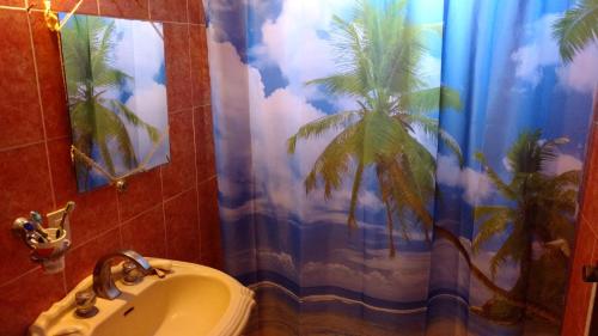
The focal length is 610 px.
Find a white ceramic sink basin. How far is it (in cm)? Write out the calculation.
Location: (157, 306)
Opposite edges: (30, 328), (252, 297)
Size in the image = sqrt((252 - 30)**2 + (328 - 297)**2) = 224 px
True size ~ 58.1 cm
Distance from the camera = focal length * true size / size in the image = 610 * 58.1 / 224 = 158.2 cm
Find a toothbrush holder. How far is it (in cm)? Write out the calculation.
Location: (52, 250)
Opposite edges: (43, 268), (62, 228)
Size in the image = sqrt((62 - 43)**2 + (268 - 228)**2) = 44 px
True size ~ 9.5 cm
Distance from the camera = focal length * true size / size in the image = 610 * 9.5 / 44 = 131.7 cm
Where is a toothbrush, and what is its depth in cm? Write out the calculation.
Location: (65, 218)
Opposite edges: (56, 238), (72, 201)
Size in the image = sqrt((72 - 56)**2 + (238 - 201)**2) = 40 px
True size ~ 9.3 cm
Distance from the camera = focal length * true size / size in the image = 610 * 9.3 / 40 = 141.8 cm
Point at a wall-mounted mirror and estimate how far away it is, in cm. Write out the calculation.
Location: (115, 97)
Opposite edges: (110, 18), (119, 178)
Size in the image = sqrt((119 - 110)**2 + (178 - 18)**2) = 160 px
True size ~ 40.8 cm
Distance from the camera = focal length * true size / size in the image = 610 * 40.8 / 160 = 155.6 cm
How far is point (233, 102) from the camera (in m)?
1.91
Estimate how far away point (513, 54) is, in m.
1.56
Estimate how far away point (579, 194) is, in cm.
158.4
